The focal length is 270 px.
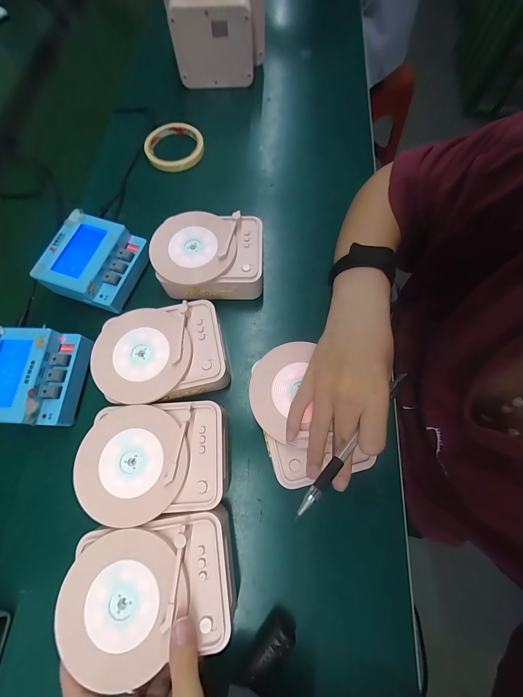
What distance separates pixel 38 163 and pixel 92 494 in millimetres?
529

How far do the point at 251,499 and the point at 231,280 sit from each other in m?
0.239

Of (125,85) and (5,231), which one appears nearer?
(5,231)

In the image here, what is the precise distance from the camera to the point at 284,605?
254 millimetres

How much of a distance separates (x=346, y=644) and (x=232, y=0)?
0.817 metres

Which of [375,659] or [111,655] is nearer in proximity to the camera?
[111,655]

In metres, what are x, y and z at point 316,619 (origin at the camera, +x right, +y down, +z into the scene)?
(0.051, 0.251, 0.250)

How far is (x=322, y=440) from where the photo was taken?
9.30 inches

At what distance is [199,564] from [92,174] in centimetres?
57.0

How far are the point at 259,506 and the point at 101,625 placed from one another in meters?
0.149

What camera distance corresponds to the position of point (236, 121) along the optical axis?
50.7cm

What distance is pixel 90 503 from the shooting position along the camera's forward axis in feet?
0.770

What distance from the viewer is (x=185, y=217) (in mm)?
331

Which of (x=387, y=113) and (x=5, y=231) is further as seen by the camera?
(x=387, y=113)

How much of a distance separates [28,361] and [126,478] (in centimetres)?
16.7

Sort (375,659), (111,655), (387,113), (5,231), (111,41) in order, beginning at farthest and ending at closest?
(387,113) > (111,41) > (5,231) > (375,659) > (111,655)

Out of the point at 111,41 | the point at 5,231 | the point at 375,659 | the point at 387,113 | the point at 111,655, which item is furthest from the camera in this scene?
the point at 387,113

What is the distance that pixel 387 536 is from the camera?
28.5 cm

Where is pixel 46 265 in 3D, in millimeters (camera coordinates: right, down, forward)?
(-254, -98, 319)

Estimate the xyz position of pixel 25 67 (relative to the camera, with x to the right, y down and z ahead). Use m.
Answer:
(-0.608, -0.723, 0.696)

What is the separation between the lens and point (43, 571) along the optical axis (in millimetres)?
321

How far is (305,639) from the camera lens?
241mm

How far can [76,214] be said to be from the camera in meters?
0.341
